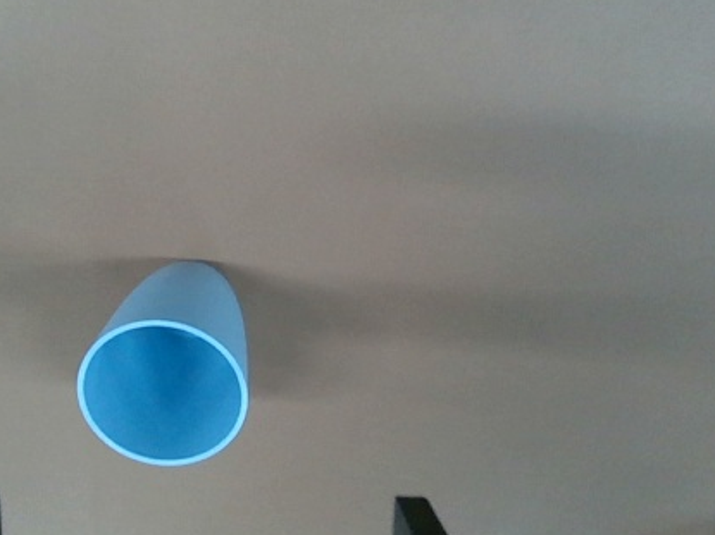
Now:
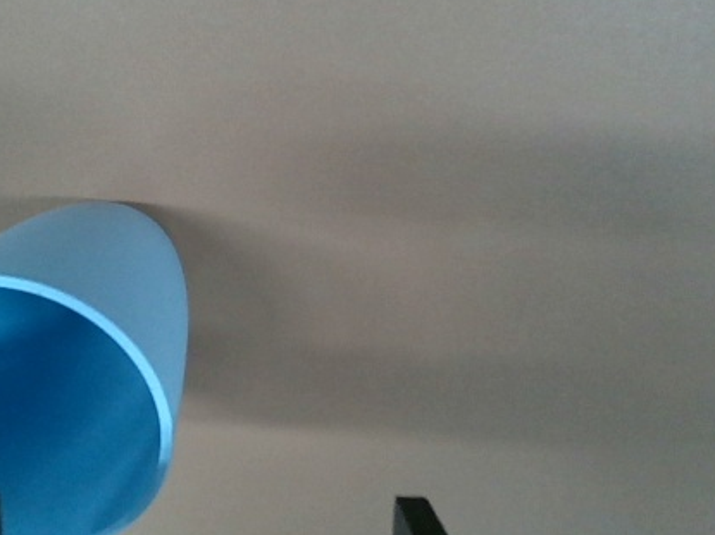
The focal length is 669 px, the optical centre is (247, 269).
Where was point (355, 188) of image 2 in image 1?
[345, 252]
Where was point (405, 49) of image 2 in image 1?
[374, 171]
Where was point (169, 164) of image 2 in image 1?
[229, 238]
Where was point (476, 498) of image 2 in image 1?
[427, 448]
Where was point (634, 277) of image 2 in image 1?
[522, 305]
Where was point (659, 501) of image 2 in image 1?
[548, 449]
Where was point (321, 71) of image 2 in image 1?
[323, 184]
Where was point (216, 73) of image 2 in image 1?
[259, 185]
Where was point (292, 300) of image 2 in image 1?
[305, 320]
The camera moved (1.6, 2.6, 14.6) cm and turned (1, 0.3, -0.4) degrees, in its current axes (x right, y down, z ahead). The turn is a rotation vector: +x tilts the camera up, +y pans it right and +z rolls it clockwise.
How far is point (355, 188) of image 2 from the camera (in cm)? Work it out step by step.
In image 1: (345, 252)
Lens distortion: small
With the camera's turn undone = (345, 252) rotated by (-1, -0.3, 0.4) degrees = (341, 264)
Parallax in y = 264 - 188 = 76 px
Pixels from centre = 264 - 269 = -5 px
Depth = (focal length * move down - pixels from centre * move ahead) / parallax = (669 * 2.6 - (-5) * 14.6) / 76 = (1739.4 - (-73)) / 76 = 1812.4 / 76 = 23.8 cm
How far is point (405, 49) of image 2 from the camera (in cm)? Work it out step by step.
In image 1: (374, 171)
Lens distortion: small
With the camera's turn undone = (374, 171) rotated by (-1, -0.3, 0.4) degrees = (371, 184)
Parallax in y = 184 - 49 = 135 px
Pixels from centre = 184 - 269 = -85 px
Depth = (focal length * move down - pixels from centre * move ahead) / parallax = (669 * 2.6 - (-85) * 14.6) / 135 = (1739.4 - (-1241)) / 135 = 2980.4 / 135 = 22.1 cm
